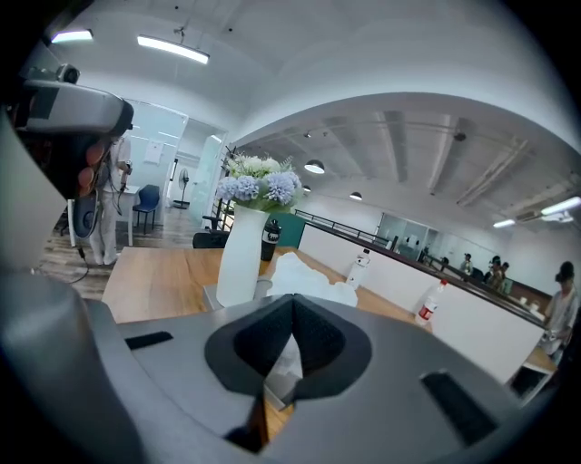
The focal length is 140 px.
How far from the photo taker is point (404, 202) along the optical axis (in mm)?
4364

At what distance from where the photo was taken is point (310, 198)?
22.180ft

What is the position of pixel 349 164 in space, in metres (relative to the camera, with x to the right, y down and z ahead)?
(2.290, -2.507, 4.798)

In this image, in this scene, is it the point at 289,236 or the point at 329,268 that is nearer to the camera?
the point at 329,268

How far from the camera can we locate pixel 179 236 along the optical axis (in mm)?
2206

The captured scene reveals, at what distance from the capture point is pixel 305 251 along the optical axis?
0.98 metres

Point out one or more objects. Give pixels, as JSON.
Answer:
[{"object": "paper", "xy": [307, 281]}]

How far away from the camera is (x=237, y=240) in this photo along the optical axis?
0.854 feet

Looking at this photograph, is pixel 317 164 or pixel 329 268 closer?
pixel 329 268

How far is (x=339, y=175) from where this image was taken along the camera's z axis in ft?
19.03

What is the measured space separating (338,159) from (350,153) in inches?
29.43

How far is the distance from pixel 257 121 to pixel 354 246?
97.89 inches

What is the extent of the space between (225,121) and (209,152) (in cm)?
87.0

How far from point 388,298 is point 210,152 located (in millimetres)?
4048

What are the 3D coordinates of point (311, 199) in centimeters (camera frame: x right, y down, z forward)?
(104.0, -145.5, 673.2)

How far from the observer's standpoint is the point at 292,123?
1.51 metres

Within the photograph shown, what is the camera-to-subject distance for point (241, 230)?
0.26 m
